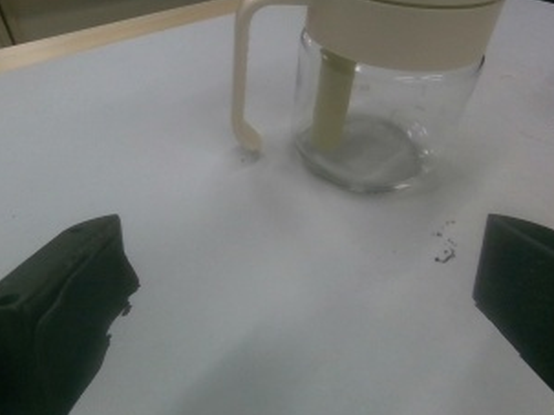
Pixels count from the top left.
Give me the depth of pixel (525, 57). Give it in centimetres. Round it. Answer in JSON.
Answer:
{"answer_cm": 35}
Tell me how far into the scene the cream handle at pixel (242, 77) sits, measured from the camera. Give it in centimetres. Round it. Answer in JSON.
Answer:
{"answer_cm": 19}
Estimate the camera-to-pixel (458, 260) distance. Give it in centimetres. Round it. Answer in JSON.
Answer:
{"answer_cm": 18}
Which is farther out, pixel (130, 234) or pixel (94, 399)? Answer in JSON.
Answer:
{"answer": "pixel (130, 234)"}
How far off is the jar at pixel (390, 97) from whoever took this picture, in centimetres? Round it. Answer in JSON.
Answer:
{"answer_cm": 17}
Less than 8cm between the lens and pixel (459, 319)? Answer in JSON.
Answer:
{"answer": false}
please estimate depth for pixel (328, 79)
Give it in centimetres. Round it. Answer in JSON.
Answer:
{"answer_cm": 18}
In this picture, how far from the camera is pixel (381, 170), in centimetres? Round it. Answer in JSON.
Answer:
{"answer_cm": 20}
